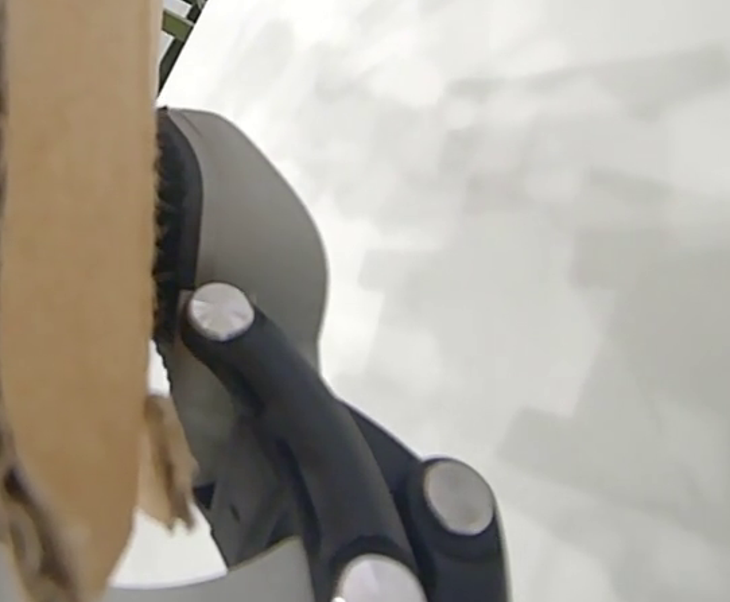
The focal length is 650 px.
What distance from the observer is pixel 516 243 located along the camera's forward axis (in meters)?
0.24

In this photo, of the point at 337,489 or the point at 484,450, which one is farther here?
the point at 484,450

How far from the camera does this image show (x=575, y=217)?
0.23 m

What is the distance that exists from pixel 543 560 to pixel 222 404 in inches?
5.73

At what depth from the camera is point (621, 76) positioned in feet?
0.73

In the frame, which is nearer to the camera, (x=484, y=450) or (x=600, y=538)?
(x=600, y=538)

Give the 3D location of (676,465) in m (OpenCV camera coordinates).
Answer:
(0.073, 0.038, 0.188)

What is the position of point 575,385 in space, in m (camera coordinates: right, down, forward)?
(0.058, 0.023, 0.215)

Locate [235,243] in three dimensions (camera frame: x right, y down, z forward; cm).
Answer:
(-2.0, -0.8, 10.0)

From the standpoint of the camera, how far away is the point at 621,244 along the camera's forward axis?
0.21 metres

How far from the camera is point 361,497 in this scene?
0.08m

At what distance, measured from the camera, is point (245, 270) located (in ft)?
0.33

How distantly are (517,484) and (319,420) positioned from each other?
0.15m

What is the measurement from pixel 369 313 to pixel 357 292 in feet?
0.05

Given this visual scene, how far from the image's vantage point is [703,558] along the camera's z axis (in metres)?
0.18

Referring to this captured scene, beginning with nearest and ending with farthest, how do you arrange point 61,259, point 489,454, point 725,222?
point 61,259
point 725,222
point 489,454

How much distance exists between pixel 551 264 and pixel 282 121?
23.3 cm

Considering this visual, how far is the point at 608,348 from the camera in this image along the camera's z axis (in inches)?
8.25

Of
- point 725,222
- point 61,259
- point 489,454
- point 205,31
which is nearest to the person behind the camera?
point 61,259

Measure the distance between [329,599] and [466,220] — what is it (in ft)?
0.69

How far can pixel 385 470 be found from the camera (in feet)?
0.28

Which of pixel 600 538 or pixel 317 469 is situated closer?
pixel 317 469

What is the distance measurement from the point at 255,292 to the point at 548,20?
20.4 centimetres
